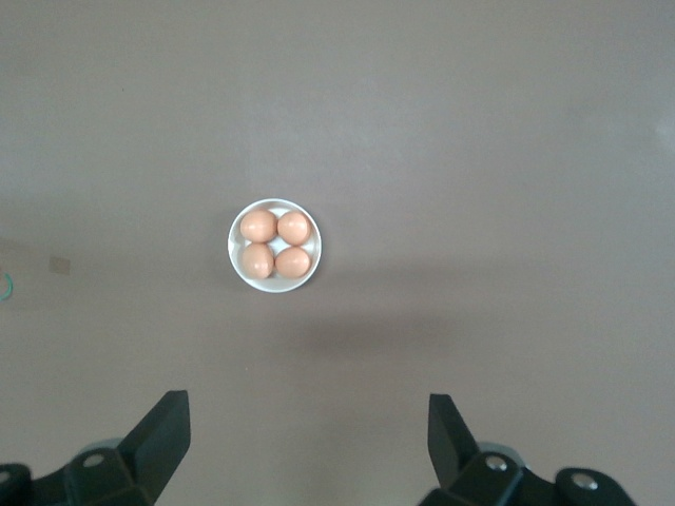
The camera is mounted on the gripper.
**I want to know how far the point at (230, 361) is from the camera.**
592 millimetres

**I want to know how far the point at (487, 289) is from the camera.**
571 millimetres

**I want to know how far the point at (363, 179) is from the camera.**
552 millimetres

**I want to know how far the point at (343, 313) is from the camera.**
579 millimetres

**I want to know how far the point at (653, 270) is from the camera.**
563 millimetres

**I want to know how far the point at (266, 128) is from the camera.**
545 millimetres

